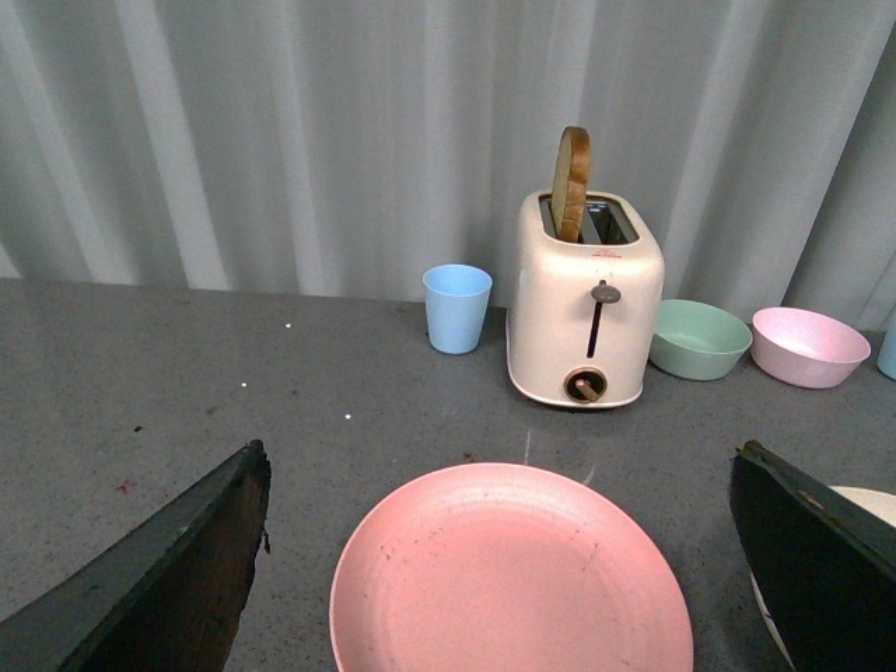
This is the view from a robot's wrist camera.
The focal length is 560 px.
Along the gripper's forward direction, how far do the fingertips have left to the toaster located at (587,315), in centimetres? 36.6 cm forward.
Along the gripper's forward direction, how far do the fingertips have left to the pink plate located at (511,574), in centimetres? 18.9 cm forward.
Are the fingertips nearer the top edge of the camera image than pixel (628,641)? Yes.
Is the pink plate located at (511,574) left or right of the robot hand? The answer is right.
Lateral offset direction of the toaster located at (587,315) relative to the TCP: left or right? For the toaster located at (587,315), it's right.
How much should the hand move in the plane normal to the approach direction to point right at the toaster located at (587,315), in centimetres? The gripper should go 11.6 cm right and 15.7 cm down.
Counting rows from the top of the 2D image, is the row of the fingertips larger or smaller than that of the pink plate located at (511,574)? The row number is smaller for the fingertips.
